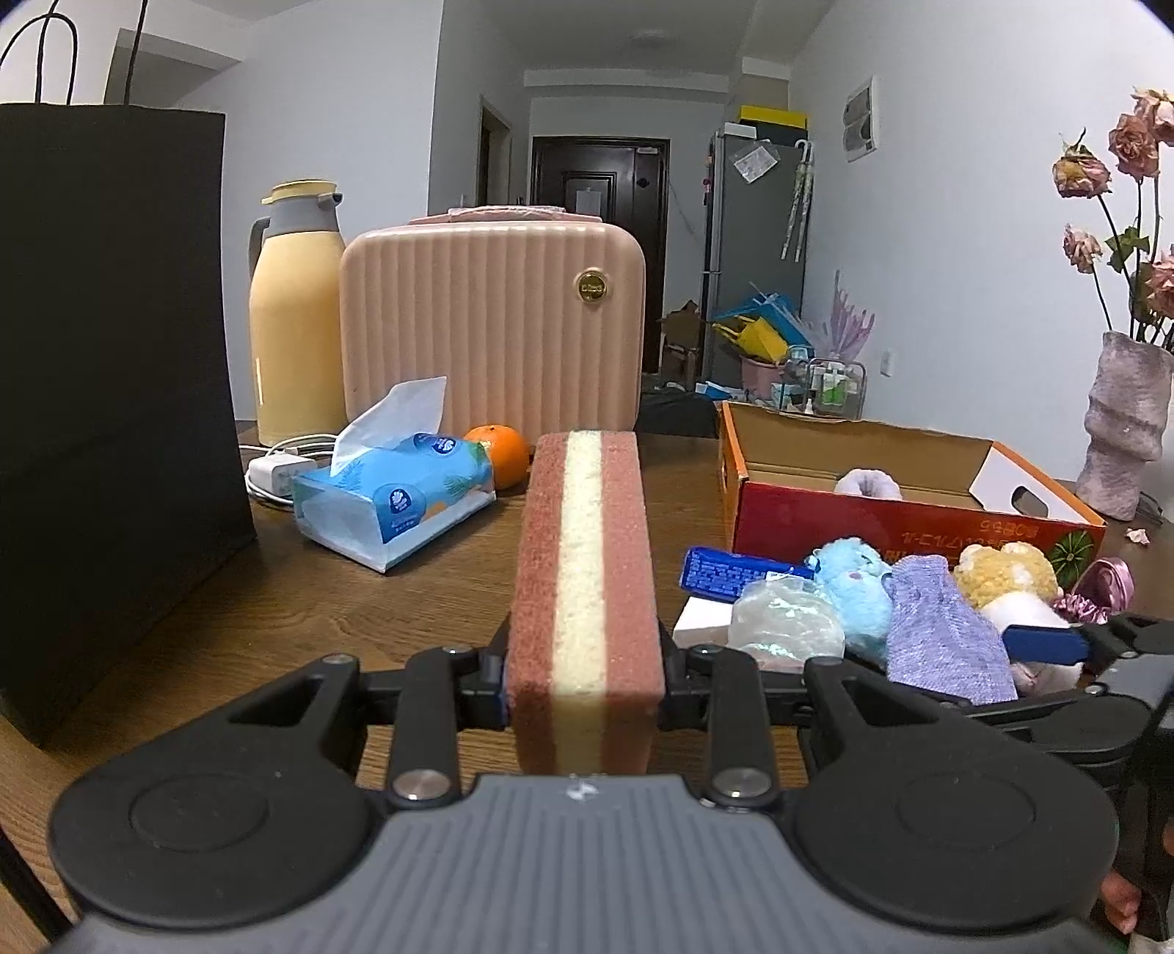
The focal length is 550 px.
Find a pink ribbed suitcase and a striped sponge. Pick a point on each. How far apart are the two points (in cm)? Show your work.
Pink ribbed suitcase: at (519, 303), depth ≈ 48.7 cm
Striped sponge: at (585, 677), depth ≈ 10.0 cm
Offset in the image plane ≈ 21.7 cm
Depth offset = 48.7 - 10.0 = 38.7 cm
Straight-line distance = √(offset in the image plane² + depth offset²) = √(21.7² + 38.7²) = 44.4 cm
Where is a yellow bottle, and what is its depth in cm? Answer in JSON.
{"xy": [295, 246], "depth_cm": 50.4}
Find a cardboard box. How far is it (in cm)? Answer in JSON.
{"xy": [968, 492], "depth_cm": 52.1}
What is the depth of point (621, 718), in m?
0.101
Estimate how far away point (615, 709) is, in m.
0.100
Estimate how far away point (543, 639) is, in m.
0.108
